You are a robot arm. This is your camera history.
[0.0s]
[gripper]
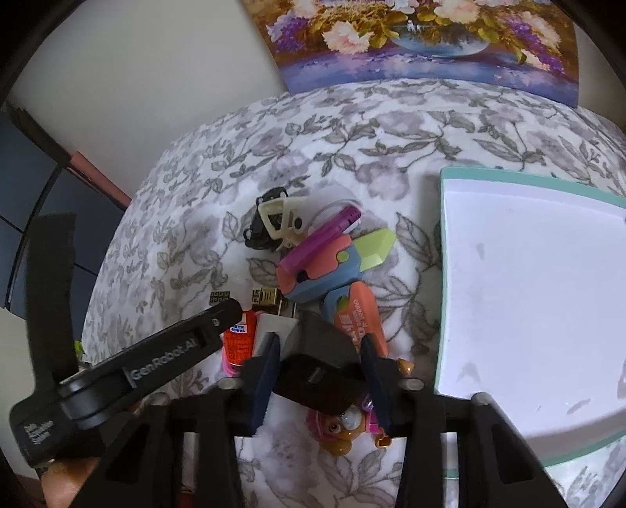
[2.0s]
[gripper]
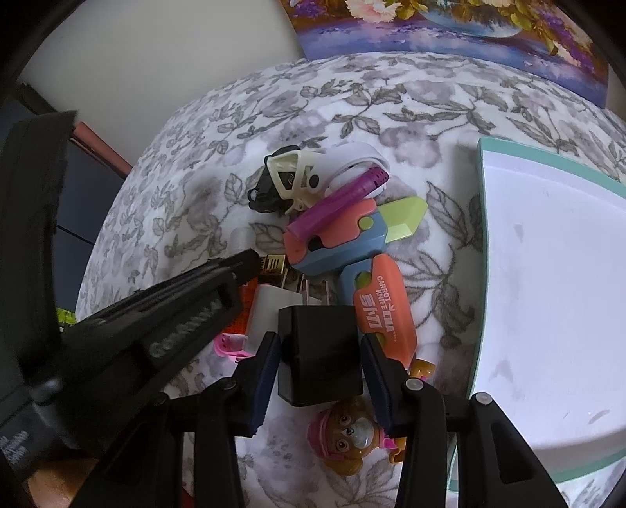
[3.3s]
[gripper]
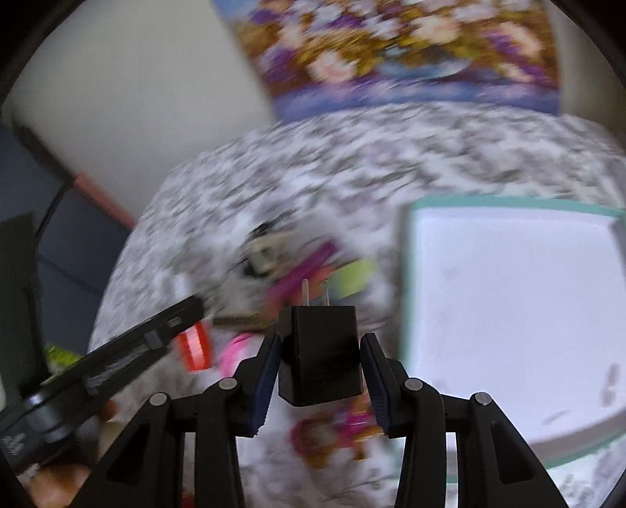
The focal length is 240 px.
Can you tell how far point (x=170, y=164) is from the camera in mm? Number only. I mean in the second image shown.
351
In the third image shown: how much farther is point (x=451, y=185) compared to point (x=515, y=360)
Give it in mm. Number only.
93
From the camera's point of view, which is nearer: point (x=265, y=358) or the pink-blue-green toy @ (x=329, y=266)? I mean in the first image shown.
point (x=265, y=358)
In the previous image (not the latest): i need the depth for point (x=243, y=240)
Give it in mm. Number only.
209
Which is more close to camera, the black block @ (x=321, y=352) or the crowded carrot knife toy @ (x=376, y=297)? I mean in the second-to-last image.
black block
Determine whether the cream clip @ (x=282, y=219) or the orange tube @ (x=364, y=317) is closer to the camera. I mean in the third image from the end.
orange tube
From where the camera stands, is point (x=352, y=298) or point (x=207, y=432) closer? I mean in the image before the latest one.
point (x=207, y=432)
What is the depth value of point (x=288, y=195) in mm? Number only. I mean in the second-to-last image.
165
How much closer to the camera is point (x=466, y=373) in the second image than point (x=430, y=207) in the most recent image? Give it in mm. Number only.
84
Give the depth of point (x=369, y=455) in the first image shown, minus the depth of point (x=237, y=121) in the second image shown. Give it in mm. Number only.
-170
